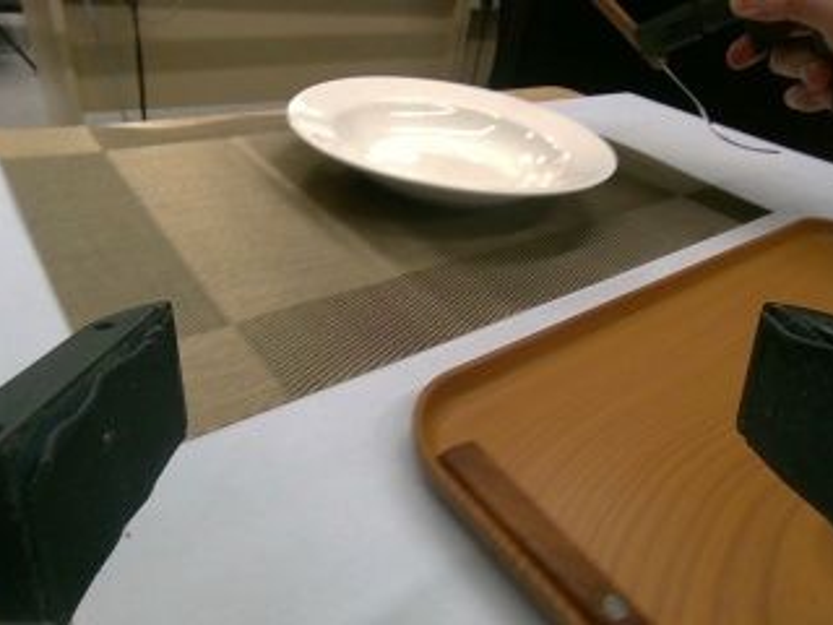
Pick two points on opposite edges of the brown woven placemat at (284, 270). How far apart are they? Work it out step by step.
Actual span ≈ 35.5 cm
Opposite edges: (55, 286), (691, 243)
Apparent span = sqrt((691 - 55)^2 + (286 - 243)^2) = 637 px
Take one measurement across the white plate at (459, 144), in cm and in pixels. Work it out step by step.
Actual span ≈ 20.1 cm
Opposite edges: (288, 116), (612, 170)
Apparent span = sqrt((612 - 288)^2 + (170 - 116)^2) = 328 px
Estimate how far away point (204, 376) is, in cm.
20.8
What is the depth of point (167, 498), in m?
0.17
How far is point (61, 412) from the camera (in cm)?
6.2
